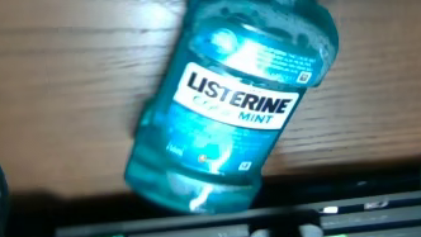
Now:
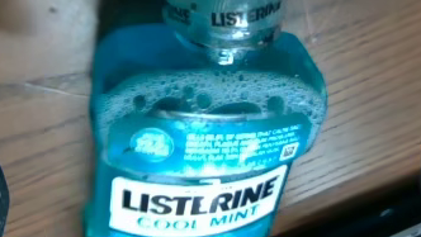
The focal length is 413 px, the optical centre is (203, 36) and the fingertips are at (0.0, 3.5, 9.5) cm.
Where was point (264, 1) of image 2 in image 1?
out of view
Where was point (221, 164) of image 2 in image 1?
[260, 67]
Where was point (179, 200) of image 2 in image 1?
[225, 89]
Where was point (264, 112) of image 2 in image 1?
[295, 40]
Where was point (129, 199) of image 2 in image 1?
[194, 80]
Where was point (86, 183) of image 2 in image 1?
[157, 79]
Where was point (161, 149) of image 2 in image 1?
[227, 45]
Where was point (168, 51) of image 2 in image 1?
out of view
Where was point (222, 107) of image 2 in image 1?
[271, 28]
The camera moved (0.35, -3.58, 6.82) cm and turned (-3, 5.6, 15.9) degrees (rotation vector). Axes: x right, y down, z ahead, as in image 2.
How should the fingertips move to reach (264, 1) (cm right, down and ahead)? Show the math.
Same point in image 1: out of view, so can't triangulate
Depth by eye: about 9.8 cm
Right of the camera = (x - centre x) * depth / focal length = (264 - 203) * 9.8 / 413 = 1.4 cm
Down from the camera = (y - centre y) * depth / focal length = (1 - 36) * 9.8 / 413 = -0.8 cm
From the fingertips = (right, down, depth) - fingertips = (1.4, -0.8, 9.8) - (0.0, 3.5, 9.5) = (1.4, -4.3, 0.3) cm
Between the fingers? no
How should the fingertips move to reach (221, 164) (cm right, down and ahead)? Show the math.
Same point in image 1: (260, 67)
Lens distortion: small
With the camera's turn undone = (260, 67) rotated by (3, -5.6, -15.9) degrees = (223, 34)
Shift in y = 34 - 164 = -130 px
Pixels from centre = 34 - 36 = -2 px
Depth = (focal length * move down - pixels from centre * move ahead) / shift = (413 * (-3.58) - (-2) * 6.82) / (-130) = (-1478.54 - (-13.64)) / (-130) = -1464.9 / (-130) = 11.3 cm
Right of the camera = (x - centre x) * depth / focal length = (221 - 203) * 11.3 / 413 = 0.5 cm
Down from the camera = (y - centre y) * depth / focal length = (164 - 36) * 11.3 / 413 = 3.5 cm
From the fingertips = (right, down, depth) - fingertips = (0.5, 3.5, 11.3) - (0.0, 3.5, 9.5) = (0.5, 0.0, 1.8) cm
Between the fingers? no
